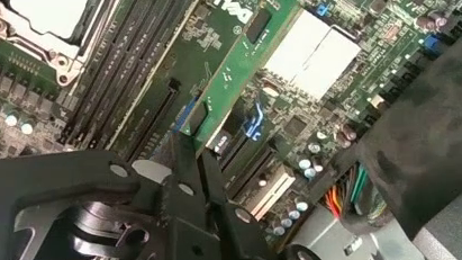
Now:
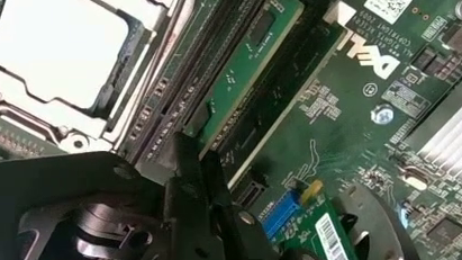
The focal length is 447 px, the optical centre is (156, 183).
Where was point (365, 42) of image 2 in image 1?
[231, 0]
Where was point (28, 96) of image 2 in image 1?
[31, 30]
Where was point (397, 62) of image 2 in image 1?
[251, 13]
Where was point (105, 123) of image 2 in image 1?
[78, 49]
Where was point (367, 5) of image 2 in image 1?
out of view
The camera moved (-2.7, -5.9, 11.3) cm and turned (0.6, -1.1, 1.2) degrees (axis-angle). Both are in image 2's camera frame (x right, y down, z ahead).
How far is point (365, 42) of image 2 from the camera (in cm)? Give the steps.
Match in image 1: (231, 0)
Lens distortion: small
Without the rotation = (231, 0) rotated by (-0.6, 1.1, -1.2) degrees = (236, 3)
Shift in x = 236 − 365 = -129 px
Pixels from centre = 236 − 156 = 80 px
Depth = (focal length × move right − pixels from centre × move ahead) ÷ shift = (447 × (-2.7) − 80 × 11.3) ÷ (-129) = (-1206.9 − 904) ÷ (-129) = -2110.9 ÷ (-129) = 16.4 cm
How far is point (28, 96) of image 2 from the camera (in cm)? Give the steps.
Match in image 1: (31, 30)
Lens distortion: small
Without the rotation = (31, 30) rotated by (-0.6, 1.1, -1.2) degrees = (38, 39)
Shift in y = 39 − 96 = -57 px
Pixels from centre = 39 − 183 = -144 px
Depth = (focal length × move down − pixels from centre × move ahead) ÷ shift = (447 × (-5.9) − (-144) × 11.3) ÷ (-57) = (-2637.3 − (-1627.2)) ÷ (-57) = -1010.1 ÷ (-57) = 17.7 cm
